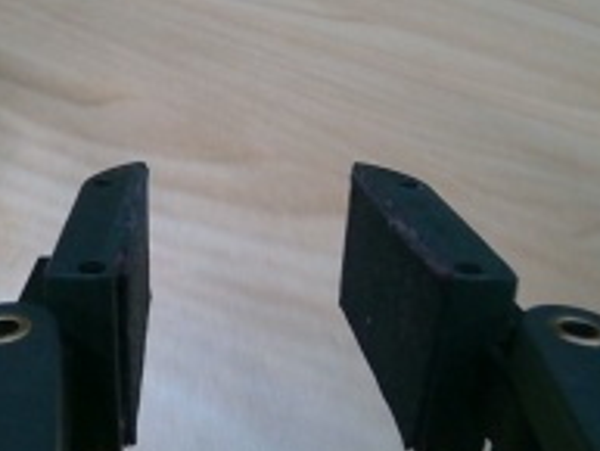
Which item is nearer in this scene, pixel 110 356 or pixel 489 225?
pixel 110 356

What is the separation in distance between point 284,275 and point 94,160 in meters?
0.07

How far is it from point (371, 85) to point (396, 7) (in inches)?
2.37

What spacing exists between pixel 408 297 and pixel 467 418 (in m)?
0.02

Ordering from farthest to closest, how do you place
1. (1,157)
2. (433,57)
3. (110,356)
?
(433,57)
(1,157)
(110,356)

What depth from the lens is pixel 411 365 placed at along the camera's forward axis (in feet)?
0.29

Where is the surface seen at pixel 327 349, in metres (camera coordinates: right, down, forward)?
(0.006, 0.030, 0.168)

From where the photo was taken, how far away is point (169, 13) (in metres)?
0.26

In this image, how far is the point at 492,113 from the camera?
0.25 metres

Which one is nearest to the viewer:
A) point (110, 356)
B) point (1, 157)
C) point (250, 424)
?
point (110, 356)

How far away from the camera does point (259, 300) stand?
0.17m

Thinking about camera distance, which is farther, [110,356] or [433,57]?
[433,57]

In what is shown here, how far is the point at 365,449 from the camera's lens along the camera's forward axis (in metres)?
0.15

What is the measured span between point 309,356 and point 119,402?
0.09 meters

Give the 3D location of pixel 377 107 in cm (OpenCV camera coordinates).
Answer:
(2.6, -4.1, 23.9)

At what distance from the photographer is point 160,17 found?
257mm

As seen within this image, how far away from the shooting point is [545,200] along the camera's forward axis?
21.9 cm

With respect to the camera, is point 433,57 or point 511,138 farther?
point 433,57

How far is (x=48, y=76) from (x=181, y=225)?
8.2 centimetres

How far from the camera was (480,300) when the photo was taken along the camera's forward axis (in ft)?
0.26

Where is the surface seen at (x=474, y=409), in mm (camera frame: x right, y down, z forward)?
(20, 22, 85)

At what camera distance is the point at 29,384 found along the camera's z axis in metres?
0.06
